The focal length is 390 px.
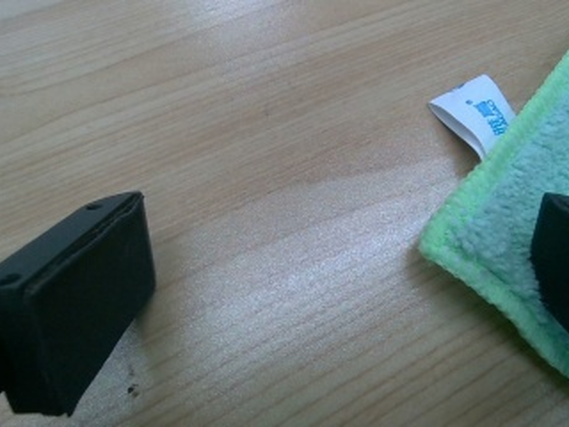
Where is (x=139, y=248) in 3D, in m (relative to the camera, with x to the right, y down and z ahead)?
(-0.029, 0.007, 0.081)

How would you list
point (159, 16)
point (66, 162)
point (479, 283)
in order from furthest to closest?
1. point (159, 16)
2. point (66, 162)
3. point (479, 283)

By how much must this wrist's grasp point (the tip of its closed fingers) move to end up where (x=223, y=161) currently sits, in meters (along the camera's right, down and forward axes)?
(-0.031, -0.010, 0.005)

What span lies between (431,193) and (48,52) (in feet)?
0.42

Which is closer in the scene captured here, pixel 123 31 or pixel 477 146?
pixel 477 146

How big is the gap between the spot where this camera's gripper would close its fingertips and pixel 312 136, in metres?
0.02

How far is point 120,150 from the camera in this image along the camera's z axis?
0.12 meters

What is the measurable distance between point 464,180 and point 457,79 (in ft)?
0.14

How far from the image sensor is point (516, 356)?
0.09 m

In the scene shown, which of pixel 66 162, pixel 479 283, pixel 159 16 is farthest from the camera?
pixel 159 16

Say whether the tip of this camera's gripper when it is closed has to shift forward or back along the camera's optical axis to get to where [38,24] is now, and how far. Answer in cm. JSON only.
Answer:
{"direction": "forward", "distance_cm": 2.9}

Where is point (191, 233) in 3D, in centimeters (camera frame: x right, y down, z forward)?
(-2.4, 0.5, 10.3)

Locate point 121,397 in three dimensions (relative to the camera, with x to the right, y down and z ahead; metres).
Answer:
(-0.036, 0.041, 0.089)

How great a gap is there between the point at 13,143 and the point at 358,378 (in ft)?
0.38

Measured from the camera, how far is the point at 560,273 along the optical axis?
0.242 ft

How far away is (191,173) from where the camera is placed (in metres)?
0.11

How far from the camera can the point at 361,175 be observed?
0.11m

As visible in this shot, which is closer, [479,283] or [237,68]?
[479,283]

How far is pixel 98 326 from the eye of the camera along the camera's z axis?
0.07 meters

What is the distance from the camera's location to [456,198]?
90mm

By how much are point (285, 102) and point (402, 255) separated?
0.190 ft

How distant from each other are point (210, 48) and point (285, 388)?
0.10 metres

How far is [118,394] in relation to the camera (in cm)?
8.9

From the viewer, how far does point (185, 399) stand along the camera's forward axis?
0.09m

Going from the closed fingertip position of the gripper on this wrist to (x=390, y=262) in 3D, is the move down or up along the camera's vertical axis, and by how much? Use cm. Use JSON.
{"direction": "down", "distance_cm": 1.7}

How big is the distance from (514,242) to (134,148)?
4.09 inches

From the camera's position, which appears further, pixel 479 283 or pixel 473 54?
pixel 473 54
